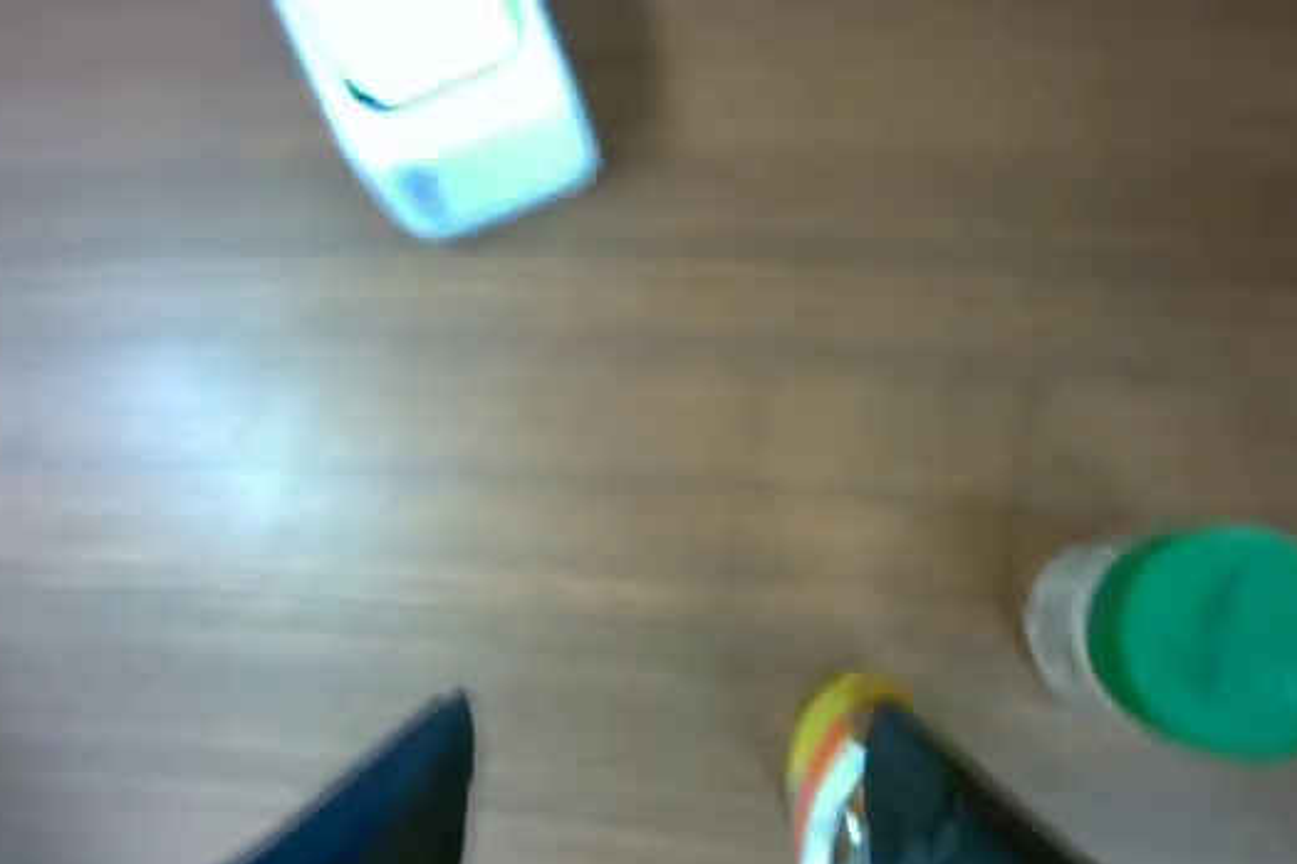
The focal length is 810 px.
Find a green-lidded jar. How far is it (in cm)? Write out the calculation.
Location: (1196, 622)
Endpoints: (1195, 528), (1195, 748)
Size in pixels = 748 − 528 = 220 px
Actual size ≈ 6.1 cm
Distance = focal length × actual size ÷ size in pixels = 810 × 6.1 ÷ 220 = 22.5 cm
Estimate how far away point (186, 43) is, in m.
0.39
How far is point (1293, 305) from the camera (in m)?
0.32
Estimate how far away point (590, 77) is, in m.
0.37
